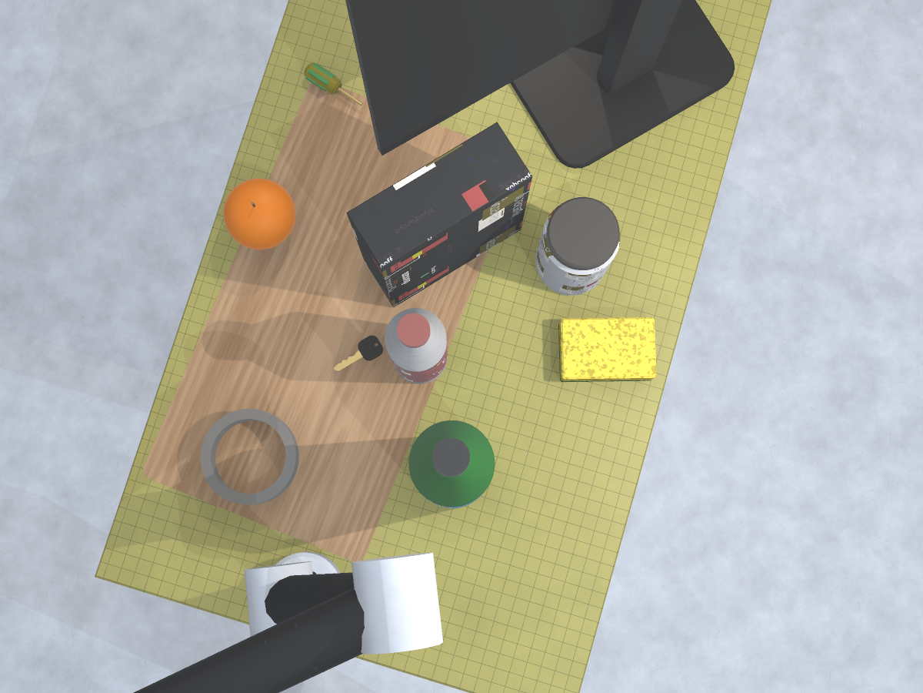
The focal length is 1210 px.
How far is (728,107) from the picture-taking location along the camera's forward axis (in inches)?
51.34

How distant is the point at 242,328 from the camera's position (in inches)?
49.95

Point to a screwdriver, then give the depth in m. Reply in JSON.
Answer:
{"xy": [326, 80], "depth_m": 1.286}

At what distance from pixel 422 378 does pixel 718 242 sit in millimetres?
1118

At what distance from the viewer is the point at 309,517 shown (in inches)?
48.88

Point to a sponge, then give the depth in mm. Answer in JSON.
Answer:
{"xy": [607, 349], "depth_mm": 1237}

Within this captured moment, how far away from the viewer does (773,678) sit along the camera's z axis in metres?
2.08

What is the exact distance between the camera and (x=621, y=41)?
1.17 meters

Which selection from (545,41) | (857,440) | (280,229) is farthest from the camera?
(857,440)

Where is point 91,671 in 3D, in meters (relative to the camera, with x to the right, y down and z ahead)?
(-0.635, 0.557, 2.079)

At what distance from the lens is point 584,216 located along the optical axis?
1149mm

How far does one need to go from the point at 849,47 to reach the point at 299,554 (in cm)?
155.6

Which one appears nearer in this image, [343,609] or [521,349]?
[343,609]

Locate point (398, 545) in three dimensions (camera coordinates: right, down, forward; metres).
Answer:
(-0.065, 0.203, 1.238)

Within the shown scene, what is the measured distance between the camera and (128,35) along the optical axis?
2238mm

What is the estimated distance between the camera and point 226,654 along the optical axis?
0.88 metres

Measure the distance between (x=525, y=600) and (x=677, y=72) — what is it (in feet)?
1.90

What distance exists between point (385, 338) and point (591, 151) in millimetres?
326

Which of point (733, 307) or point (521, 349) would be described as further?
point (733, 307)
